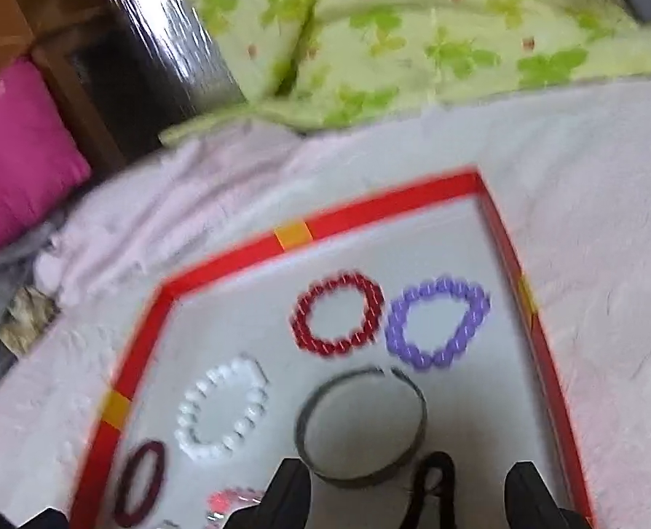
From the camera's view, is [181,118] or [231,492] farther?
[181,118]

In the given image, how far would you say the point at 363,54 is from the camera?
67.9cm

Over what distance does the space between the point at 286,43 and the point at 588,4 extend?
52.2cm

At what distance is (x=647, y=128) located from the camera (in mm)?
314

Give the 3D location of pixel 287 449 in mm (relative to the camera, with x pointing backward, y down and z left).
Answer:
(-204, 88, 20)

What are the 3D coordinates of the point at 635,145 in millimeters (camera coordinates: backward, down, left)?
(-299, -113, -247)

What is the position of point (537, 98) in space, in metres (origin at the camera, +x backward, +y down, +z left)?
(-0.446, -0.201, -0.228)

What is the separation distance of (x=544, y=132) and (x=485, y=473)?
326mm

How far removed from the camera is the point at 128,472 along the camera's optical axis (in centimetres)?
24.3

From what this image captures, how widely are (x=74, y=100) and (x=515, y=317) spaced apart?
96.0cm

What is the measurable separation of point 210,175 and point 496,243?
0.386 metres

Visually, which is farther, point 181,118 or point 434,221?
point 181,118

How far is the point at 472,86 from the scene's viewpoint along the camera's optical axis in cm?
52.2

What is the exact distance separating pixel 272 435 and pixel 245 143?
0.451 m

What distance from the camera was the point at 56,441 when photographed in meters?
0.325

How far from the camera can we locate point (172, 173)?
54.8 cm

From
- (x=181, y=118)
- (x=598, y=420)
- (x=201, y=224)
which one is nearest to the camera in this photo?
(x=598, y=420)

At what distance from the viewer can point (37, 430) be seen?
1.178 ft

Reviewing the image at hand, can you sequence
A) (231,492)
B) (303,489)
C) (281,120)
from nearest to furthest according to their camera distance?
(303,489) → (231,492) → (281,120)

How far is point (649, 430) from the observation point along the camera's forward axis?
13.6cm

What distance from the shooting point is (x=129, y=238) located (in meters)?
0.562

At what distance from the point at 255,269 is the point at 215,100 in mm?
765
